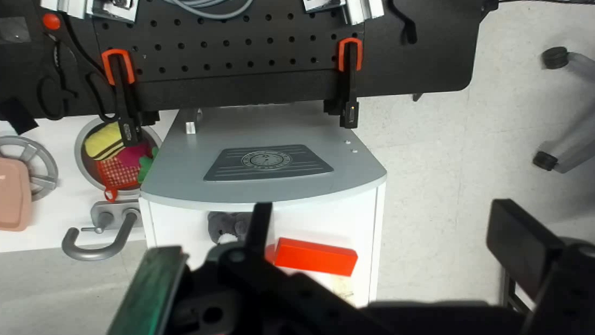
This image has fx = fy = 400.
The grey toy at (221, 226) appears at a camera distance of 387 mm.
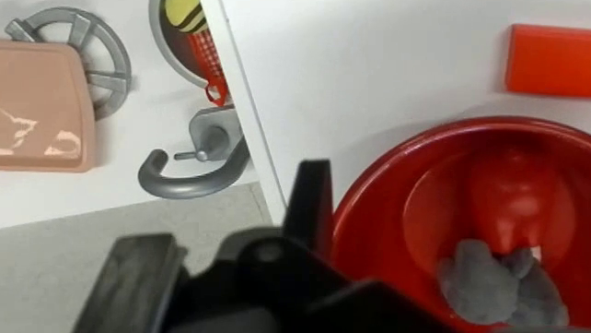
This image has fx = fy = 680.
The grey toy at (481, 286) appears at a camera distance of 309 mm.
